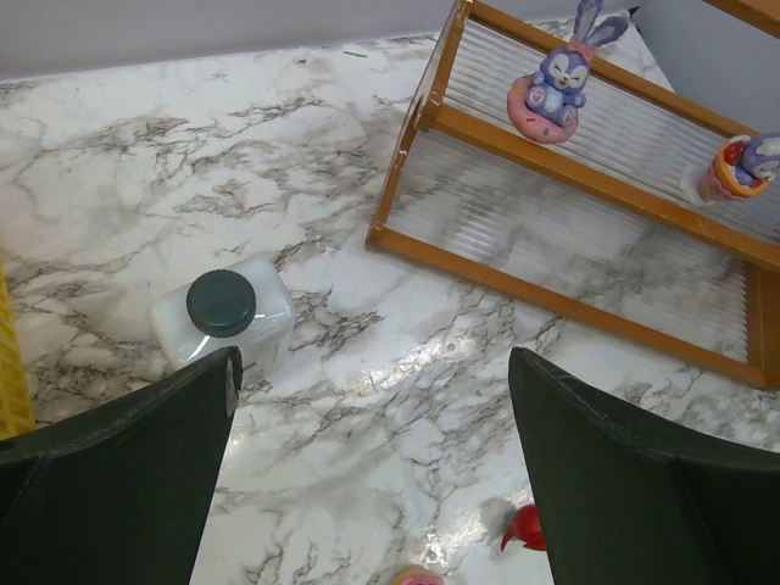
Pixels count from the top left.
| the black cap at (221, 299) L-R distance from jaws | Left by 8 cm. |
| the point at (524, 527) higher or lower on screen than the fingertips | Lower. |
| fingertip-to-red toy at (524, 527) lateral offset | Right by 12 cm. |
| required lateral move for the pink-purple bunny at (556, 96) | Right. |
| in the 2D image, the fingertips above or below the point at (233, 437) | Above. |
